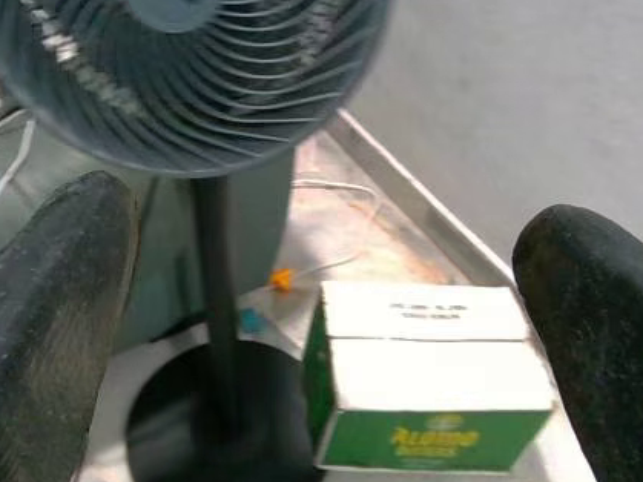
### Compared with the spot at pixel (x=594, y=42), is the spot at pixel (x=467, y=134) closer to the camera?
no

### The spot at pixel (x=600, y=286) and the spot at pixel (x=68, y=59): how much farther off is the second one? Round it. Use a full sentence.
Measured from the camera, the spot at pixel (x=68, y=59) sits behind the spot at pixel (x=600, y=286) by 28 cm.

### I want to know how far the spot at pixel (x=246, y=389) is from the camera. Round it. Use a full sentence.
The distance from the camera to the spot at pixel (x=246, y=389) is 92 cm.

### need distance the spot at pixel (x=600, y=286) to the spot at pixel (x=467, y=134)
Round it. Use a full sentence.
The spot at pixel (x=467, y=134) lies at a distance from the spot at pixel (x=600, y=286) of about 97 cm.

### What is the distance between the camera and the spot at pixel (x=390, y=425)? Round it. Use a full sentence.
The camera's distance to the spot at pixel (x=390, y=425) comes out to 78 cm.

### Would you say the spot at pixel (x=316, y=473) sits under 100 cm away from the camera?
yes

